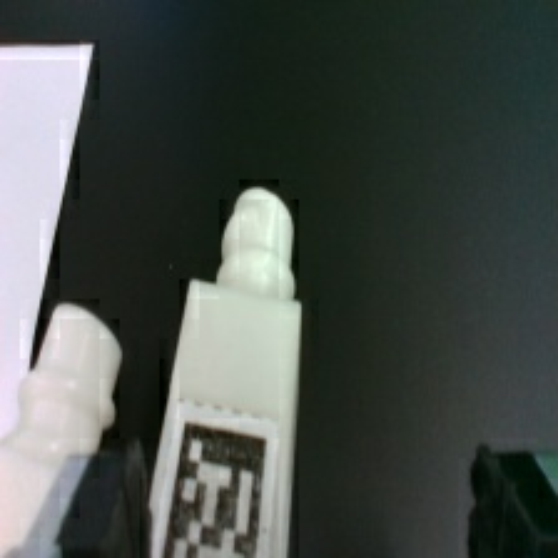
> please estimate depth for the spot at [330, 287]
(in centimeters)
approx. 14.3 cm
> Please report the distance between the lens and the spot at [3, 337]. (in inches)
approx. 5.3 in
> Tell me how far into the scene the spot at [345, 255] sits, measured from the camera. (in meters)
approx. 0.148 m
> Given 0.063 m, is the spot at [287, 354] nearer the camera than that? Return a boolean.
false
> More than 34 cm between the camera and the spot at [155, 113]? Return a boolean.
false
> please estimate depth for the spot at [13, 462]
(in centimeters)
approx. 9.1 cm
